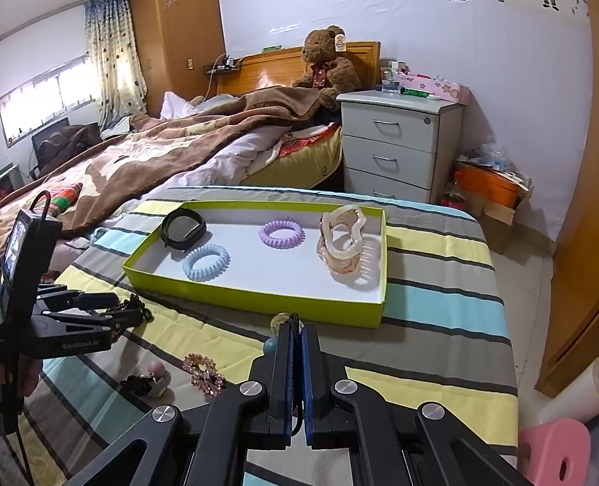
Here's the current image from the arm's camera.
From this vantage point, how far off is point [56, 252]? (in millimetres) Just the number.
486
What's the z-distance of point [224, 76] from the camera? (in millimetres) Just the number.
1934
Estimate the distance from the camera to point [373, 397]. (in millimetres) Just the number.
70
What's the range from the camera to point [88, 90]? (in millimetres) Just the number.
1839
Compare the depth of point [282, 469] and point [149, 72]; which is closer to the camera?
point [282, 469]
